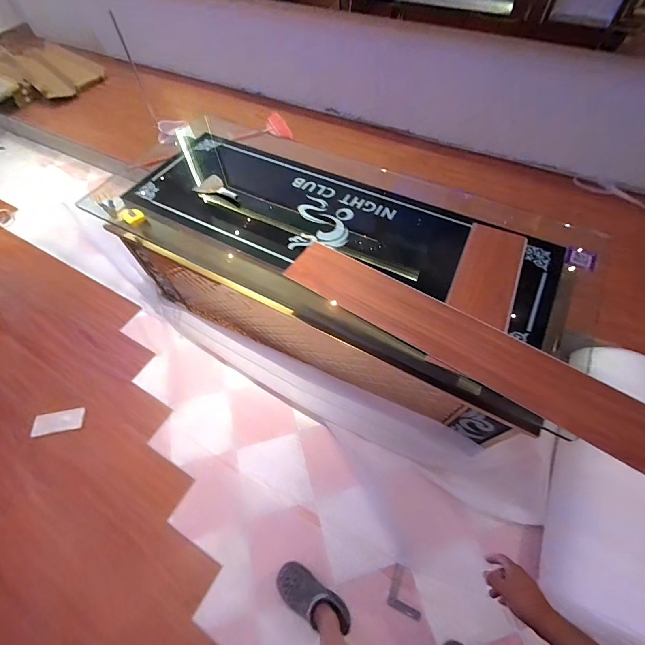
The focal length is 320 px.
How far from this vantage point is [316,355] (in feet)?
4.486

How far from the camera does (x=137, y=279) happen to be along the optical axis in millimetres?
1866

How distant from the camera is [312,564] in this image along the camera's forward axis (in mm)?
1209

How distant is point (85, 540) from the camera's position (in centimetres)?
126.1

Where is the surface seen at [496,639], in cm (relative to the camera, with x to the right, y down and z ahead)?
(57.1, 103.9, 105.1)

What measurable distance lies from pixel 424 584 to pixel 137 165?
8.831 ft

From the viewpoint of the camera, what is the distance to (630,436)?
2.402ft

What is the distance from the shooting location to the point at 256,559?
48.20 inches

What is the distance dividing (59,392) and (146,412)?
46.2 cm

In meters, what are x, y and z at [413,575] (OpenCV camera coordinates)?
(0.328, 0.917, 1.161)

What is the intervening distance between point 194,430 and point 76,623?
0.715 m

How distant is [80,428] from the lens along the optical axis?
4.886 ft

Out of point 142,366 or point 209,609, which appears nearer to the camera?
point 209,609

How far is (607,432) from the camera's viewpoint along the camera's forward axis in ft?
2.448

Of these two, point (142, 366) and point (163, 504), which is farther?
point (142, 366)

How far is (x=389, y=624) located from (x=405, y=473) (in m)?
0.481

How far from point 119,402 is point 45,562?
2.045ft

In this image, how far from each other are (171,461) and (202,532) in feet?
1.058

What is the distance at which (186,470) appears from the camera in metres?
1.381

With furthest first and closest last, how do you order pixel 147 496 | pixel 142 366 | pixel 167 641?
pixel 142 366, pixel 147 496, pixel 167 641

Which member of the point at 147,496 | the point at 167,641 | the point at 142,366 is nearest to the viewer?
the point at 167,641

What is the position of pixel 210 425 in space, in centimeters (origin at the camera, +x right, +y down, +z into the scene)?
(-52.8, 48.5, 151.4)
